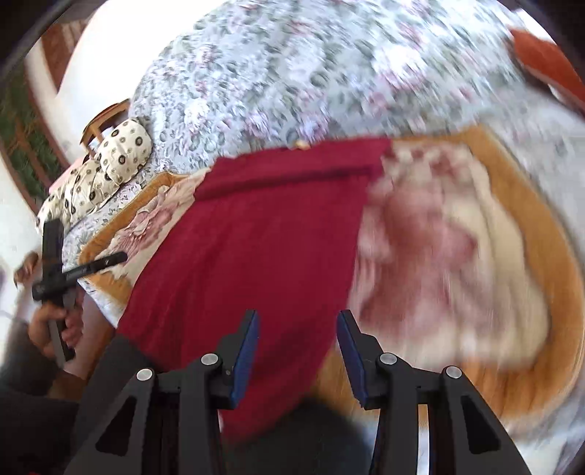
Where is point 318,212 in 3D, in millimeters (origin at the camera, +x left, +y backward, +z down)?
(-28, -264, -56)

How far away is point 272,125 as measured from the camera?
1.587 feet

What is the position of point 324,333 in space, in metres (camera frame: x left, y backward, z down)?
(-0.024, -0.172, 0.059)

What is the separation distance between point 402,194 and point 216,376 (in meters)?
0.270

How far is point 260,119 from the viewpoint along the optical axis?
0.484m

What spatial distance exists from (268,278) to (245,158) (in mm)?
404

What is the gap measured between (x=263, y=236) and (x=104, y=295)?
434 millimetres

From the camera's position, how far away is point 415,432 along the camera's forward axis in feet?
0.135

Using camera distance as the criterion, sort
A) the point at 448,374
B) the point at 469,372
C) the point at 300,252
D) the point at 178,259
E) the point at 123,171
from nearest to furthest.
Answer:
1. the point at 448,374
2. the point at 469,372
3. the point at 300,252
4. the point at 178,259
5. the point at 123,171

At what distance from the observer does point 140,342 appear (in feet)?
0.738

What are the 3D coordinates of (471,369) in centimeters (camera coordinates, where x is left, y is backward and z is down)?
(-13.0, -11.3, 8.1)

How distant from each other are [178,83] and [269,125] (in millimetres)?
420

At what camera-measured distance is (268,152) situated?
0.496 meters

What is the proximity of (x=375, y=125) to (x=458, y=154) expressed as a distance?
191 millimetres

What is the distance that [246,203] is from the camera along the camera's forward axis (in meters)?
0.333

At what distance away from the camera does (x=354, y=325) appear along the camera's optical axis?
0.101m

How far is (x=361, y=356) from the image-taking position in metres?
0.080

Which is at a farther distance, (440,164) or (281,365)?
(440,164)

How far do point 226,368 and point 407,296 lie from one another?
148 millimetres

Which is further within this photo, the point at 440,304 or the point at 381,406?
the point at 440,304

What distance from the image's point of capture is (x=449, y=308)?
14.4 centimetres

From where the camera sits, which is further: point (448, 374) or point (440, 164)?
point (440, 164)

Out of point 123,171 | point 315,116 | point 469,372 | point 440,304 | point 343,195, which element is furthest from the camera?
point 123,171
